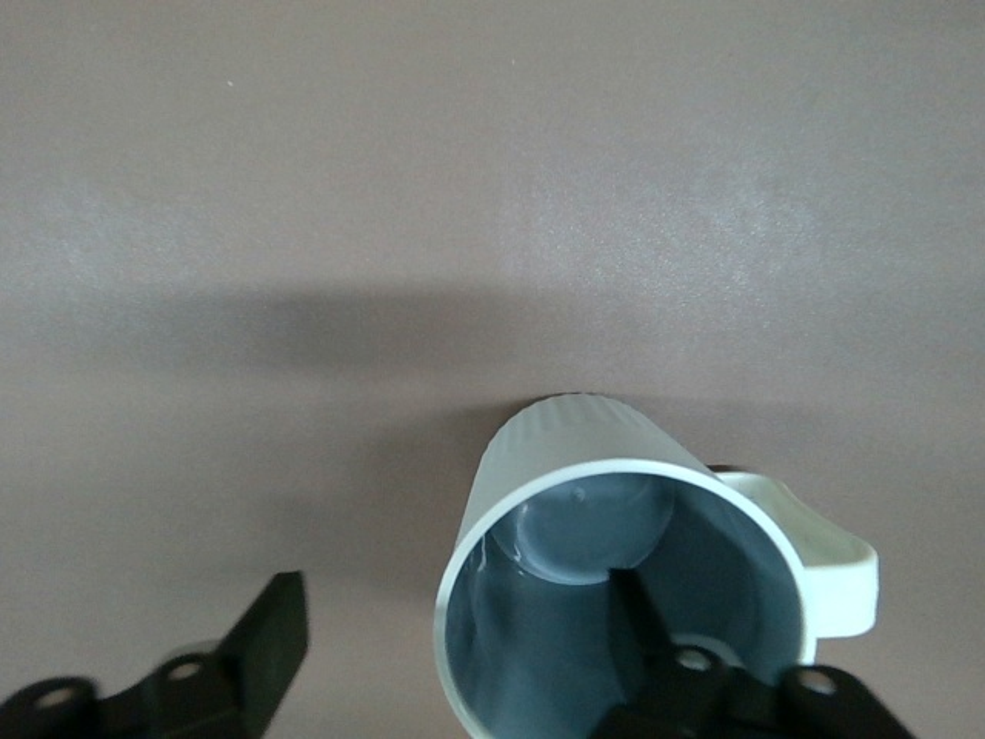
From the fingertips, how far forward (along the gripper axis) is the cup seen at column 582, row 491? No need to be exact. Roughly 2 inches.
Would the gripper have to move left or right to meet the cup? The cup? right.
